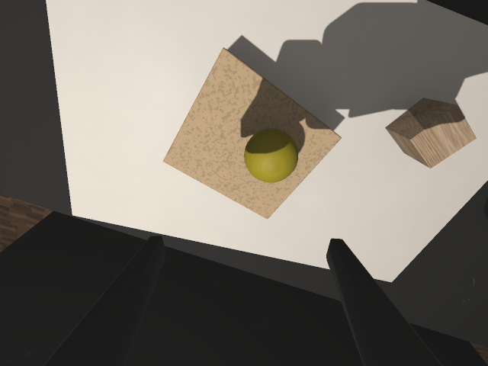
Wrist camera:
What lateral and vertical jog brings the TCP onto the line toward the cube @ (x=431, y=131)?
=> Right by 15.6 centimetres; up by 2.1 centimetres.
left/right distance from the fingertips to the box @ (x=231, y=126)
=> Left by 1.3 centimetres.
The ball @ (x=271, y=155) — how far ahead of the fingertips along the approach axis?
=> 7.0 centimetres.
How far is the cube @ (x=431, y=131) in front of your fingers, counting only the gripper's forward direction?
=> 11.2 centimetres.
pointing line of jaws within 3 centimetres of the surface at (x=277, y=106)
=> No.
What two moves in the plane normal to the approach direction would put the TCP in line with the ball @ (x=271, y=155)?
=> Right by 1.7 centimetres; up by 1.6 centimetres.
